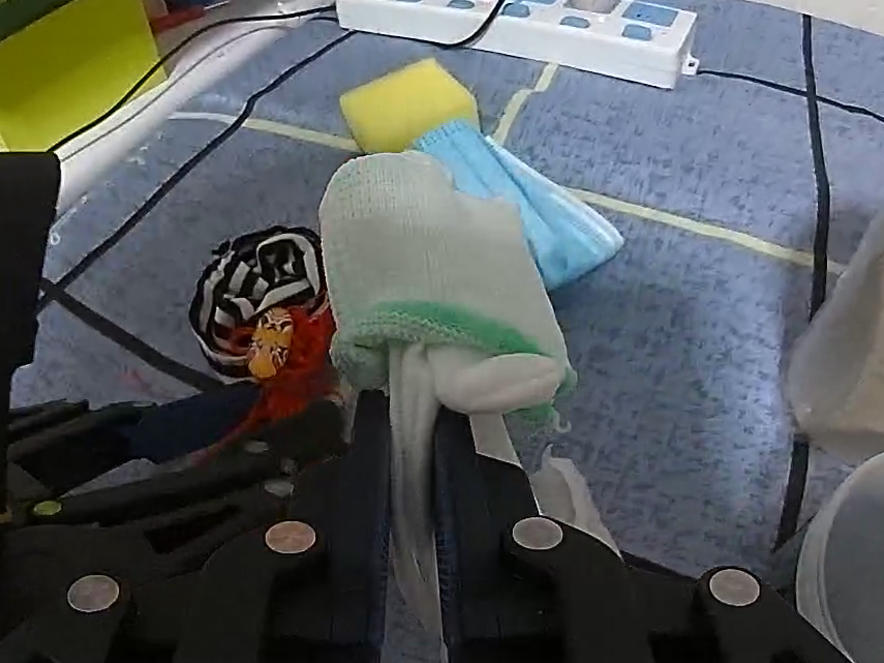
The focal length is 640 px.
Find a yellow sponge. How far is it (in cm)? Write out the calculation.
Position in the image: (386, 114)
Edges: (348, 124), (467, 89)
Size in the image = √((467 − 348)² + (124 − 89)²) = 124 px
Physical size ≈ 6.2 cm
Depth = focal length × physical size ÷ size in the image = 640 × 6.2 ÷ 124 = 32.0 cm
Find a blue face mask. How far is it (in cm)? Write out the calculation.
Position in the image: (570, 240)
Edges: (452, 121), (591, 269)
Size in the image = √((591 − 452)² + (269 − 121)²) = 203 px
Physical size ≈ 8.4 cm
Depth = focal length × physical size ÷ size in the image = 640 × 8.4 ÷ 203 = 26.5 cm
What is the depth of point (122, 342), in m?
0.267
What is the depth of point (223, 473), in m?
0.145
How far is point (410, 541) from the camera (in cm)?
11.3
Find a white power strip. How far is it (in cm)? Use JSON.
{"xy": [639, 43], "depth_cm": 35.2}
